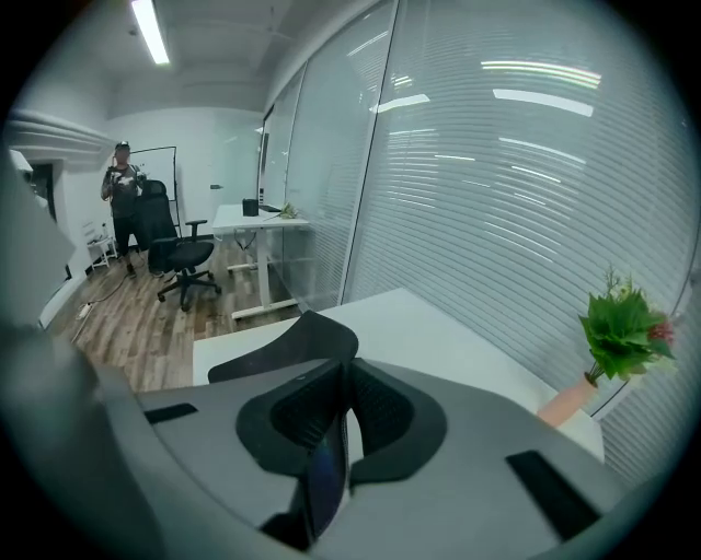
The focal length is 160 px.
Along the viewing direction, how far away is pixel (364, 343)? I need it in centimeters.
Roughly 33.5 centimeters

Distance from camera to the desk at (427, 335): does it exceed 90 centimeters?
No

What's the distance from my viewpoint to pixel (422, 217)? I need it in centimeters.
Roughly 53.5 centimeters

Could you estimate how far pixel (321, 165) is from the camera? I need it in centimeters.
Roughly 95.8 centimeters

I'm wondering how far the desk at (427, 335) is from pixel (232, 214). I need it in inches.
Roughly 60.2 inches

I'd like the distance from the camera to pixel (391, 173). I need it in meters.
Roughly 0.594 meters

